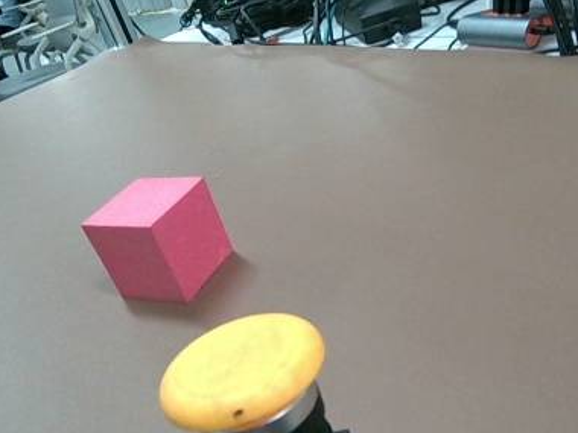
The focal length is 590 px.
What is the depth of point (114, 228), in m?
0.356
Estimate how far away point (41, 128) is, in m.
0.808
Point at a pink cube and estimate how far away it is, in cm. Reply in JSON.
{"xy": [160, 239], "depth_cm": 35.0}
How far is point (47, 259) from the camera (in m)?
0.477
